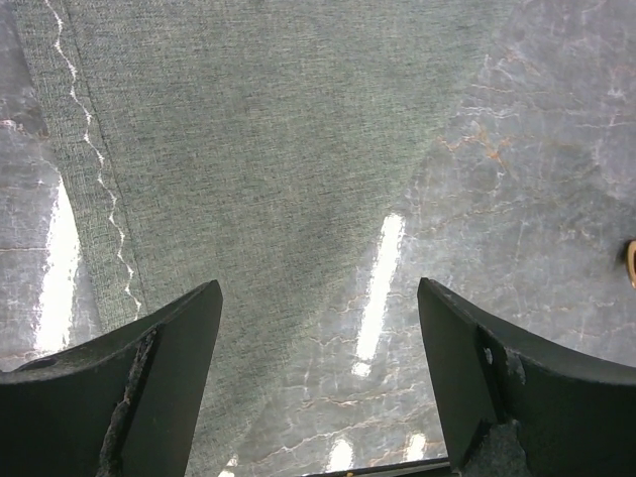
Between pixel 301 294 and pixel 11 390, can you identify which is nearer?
pixel 11 390

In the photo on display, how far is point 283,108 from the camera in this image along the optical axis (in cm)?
25.9

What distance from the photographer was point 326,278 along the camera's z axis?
0.972ft

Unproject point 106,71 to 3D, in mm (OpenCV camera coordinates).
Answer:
(-115, -91, 216)

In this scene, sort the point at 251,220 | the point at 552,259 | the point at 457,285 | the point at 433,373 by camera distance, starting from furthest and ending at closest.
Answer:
the point at 552,259 → the point at 457,285 → the point at 251,220 → the point at 433,373

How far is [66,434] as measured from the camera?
0.198 feet

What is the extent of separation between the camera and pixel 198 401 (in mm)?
124

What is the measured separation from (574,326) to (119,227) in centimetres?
47.9

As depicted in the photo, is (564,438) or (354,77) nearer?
(564,438)

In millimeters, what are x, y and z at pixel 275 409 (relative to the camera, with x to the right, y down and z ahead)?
(-33, 131, 299)

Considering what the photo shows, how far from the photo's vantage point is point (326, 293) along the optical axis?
11.77 inches

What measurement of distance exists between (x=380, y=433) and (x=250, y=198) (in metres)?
0.240

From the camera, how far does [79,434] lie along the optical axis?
0.064 metres

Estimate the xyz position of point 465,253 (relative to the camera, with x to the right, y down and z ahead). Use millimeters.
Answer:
(133, 14, 354)

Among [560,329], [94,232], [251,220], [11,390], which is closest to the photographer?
[11,390]

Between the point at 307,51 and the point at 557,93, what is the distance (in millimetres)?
259

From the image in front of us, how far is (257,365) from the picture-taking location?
0.937ft

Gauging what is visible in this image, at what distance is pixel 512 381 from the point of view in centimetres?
7.6

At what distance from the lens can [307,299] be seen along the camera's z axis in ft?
0.959

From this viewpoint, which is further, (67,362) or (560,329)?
(560,329)

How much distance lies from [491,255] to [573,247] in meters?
0.127

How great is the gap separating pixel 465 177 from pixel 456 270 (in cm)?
8.2

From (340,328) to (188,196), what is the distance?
0.153 m
